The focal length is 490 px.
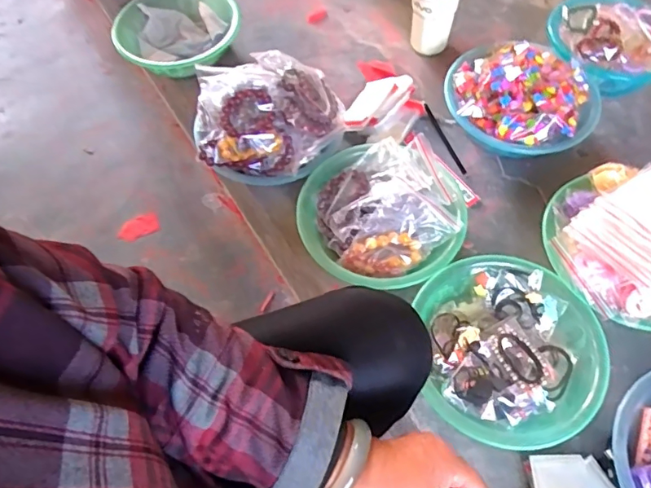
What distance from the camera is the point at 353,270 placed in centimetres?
68.8

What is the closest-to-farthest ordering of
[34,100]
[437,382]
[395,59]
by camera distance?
[437,382]
[395,59]
[34,100]

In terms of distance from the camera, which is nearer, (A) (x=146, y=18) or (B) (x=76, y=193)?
(A) (x=146, y=18)

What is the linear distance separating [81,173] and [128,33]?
332mm

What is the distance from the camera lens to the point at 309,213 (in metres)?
0.741

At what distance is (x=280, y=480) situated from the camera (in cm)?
35.3

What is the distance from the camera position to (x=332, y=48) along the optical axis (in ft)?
3.172

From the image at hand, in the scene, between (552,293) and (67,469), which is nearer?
(67,469)

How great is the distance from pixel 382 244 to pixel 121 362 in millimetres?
442

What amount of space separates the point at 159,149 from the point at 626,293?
0.912 m

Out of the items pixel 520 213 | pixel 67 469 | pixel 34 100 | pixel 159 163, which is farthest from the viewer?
pixel 34 100

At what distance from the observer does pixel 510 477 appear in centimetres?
59.5

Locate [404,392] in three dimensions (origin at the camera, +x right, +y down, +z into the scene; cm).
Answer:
(7.2, 13.6, 45.0)

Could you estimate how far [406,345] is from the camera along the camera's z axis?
17.76 inches

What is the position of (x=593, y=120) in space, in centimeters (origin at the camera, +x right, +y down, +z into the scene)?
(41.8, -19.1, 77.5)

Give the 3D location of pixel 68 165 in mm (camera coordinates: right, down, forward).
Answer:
(-597, -181, 1139)

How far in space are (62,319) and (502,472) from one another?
1.780 ft

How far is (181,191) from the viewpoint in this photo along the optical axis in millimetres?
1078

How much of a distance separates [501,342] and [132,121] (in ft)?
3.086

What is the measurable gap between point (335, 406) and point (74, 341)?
19.1 cm

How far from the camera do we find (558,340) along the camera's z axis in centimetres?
65.2

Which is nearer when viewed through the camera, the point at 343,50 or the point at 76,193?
the point at 343,50

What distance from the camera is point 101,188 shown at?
1119 millimetres
